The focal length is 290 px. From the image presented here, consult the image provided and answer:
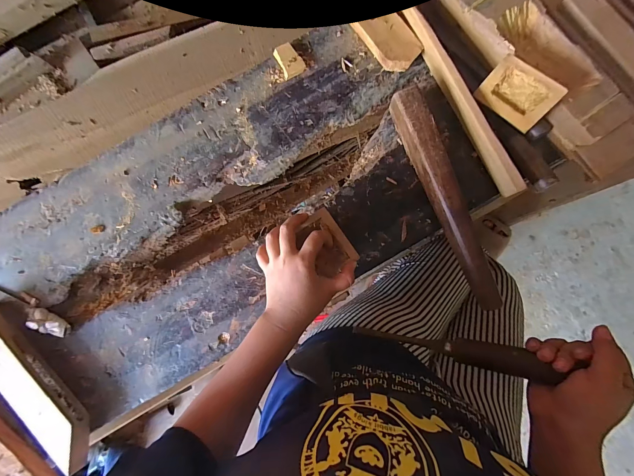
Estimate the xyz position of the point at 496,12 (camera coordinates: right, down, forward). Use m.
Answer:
(0.260, -0.326, 0.414)

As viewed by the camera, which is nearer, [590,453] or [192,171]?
[590,453]

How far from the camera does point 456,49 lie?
1.537ft

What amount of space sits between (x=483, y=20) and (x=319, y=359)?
0.538m

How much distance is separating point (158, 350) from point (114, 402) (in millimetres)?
102

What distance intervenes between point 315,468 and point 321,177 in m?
0.576

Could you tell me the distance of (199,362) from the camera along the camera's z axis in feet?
1.433

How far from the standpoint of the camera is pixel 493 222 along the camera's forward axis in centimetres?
95.5

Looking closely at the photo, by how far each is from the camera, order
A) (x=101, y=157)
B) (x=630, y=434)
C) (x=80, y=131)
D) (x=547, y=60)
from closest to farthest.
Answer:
(x=547, y=60)
(x=101, y=157)
(x=80, y=131)
(x=630, y=434)

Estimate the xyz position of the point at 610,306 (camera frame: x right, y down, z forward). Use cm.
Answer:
(109.7, 25.7, 106.8)

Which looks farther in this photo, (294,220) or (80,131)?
(80,131)

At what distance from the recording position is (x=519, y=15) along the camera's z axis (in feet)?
1.382

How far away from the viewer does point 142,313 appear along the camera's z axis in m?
0.451

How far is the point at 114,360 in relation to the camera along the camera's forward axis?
0.443m

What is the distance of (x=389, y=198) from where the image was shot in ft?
1.465

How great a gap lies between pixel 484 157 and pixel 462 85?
108 mm

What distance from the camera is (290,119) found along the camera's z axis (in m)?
0.469

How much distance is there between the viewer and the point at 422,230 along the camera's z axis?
438mm

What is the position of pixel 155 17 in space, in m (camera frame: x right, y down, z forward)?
(-0.514, -0.703, 0.909)

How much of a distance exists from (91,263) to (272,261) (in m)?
0.333

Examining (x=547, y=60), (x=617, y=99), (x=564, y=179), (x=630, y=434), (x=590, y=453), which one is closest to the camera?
(x=590, y=453)

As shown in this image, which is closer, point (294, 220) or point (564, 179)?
point (294, 220)

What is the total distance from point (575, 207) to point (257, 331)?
131.6cm
